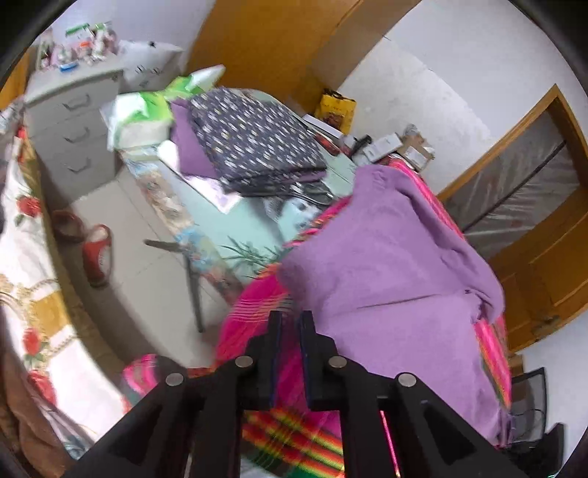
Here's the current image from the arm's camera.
**Could you check if point <435, 280> is closer to the camera than 10 centimetres? (yes/no)**
no

**I want to know how far point <254, 278> is from the camera. (Unit: cm) Say it as you would aloud.**
twenty-eight centimetres

**Which is nearer to the camera, would you say: point <354, 336> or point <180, 128>?**
point <354, 336>

**How far back from the lens is point <276, 166>? (Unit: cm) Say it as you would aloud.**
thirty-four centimetres

**Estimate depth: point <143, 115>. (Unit: cm) Say it as you would aloud.**
twenty-four centimetres

